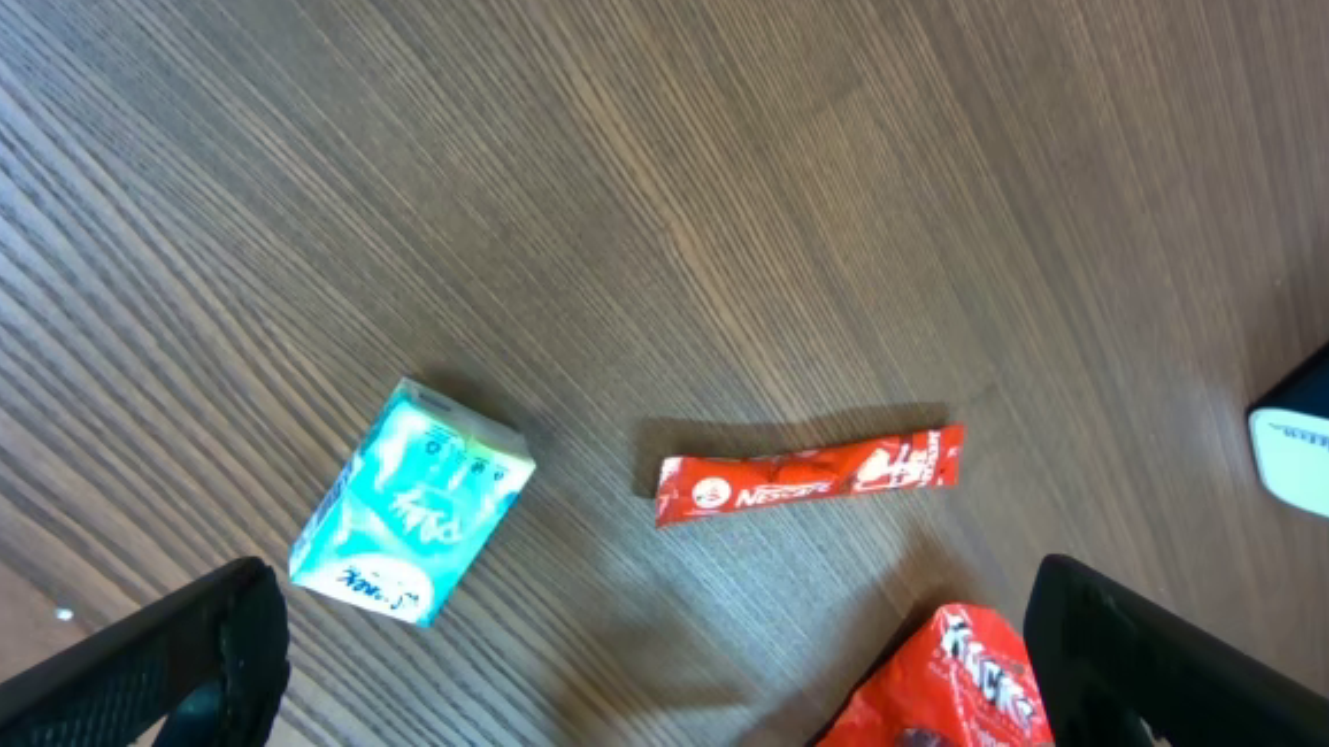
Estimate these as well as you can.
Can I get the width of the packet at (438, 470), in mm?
The packet at (438, 470): about 51 mm.
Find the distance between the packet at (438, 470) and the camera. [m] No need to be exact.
The camera is 0.24 m from the packet at (438, 470).
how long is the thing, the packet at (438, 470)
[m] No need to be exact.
It's 0.07 m long.
